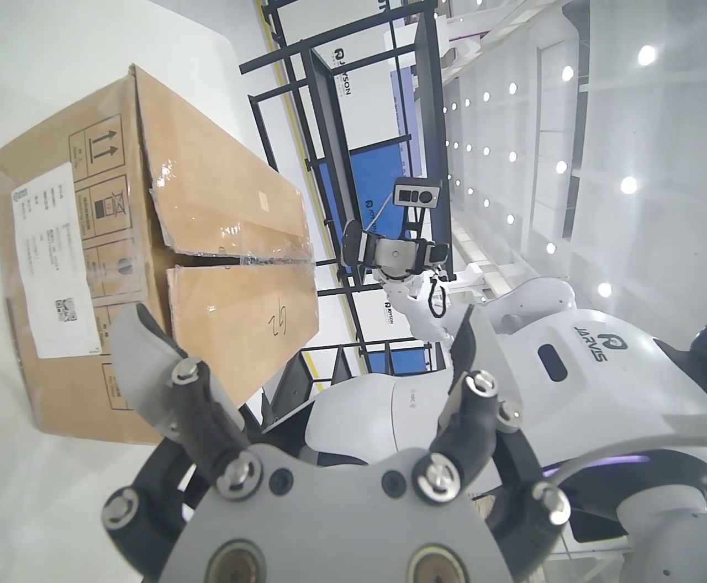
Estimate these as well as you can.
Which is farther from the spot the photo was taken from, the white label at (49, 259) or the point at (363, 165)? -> point at (363, 165)
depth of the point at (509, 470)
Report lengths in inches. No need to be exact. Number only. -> 3
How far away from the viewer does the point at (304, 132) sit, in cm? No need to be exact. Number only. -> 280
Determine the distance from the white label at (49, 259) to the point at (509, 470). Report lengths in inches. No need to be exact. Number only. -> 11
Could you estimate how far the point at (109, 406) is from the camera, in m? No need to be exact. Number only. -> 0.17
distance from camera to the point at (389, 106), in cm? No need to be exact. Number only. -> 253
